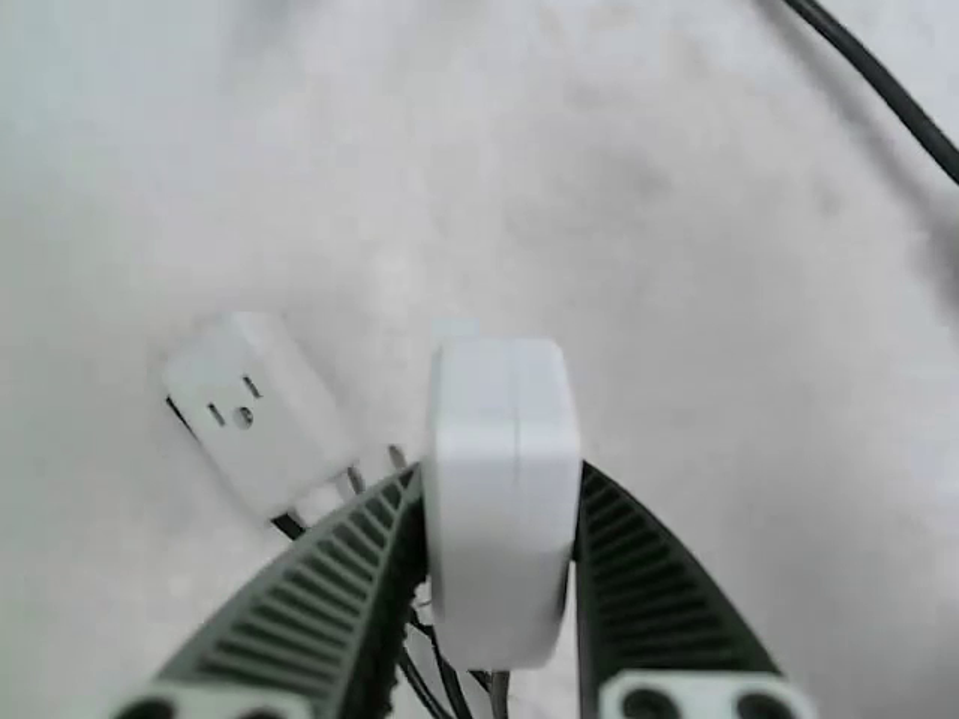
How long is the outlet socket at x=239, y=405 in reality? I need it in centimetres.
5.0 centimetres or so.
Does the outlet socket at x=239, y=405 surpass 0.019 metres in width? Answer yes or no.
yes
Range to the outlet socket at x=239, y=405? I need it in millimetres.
It's roughly 169 millimetres from the lens.
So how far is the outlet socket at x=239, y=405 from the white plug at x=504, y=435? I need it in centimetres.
That's roughly 8.9 centimetres.
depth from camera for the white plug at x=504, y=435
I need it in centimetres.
That's 10.4 centimetres.
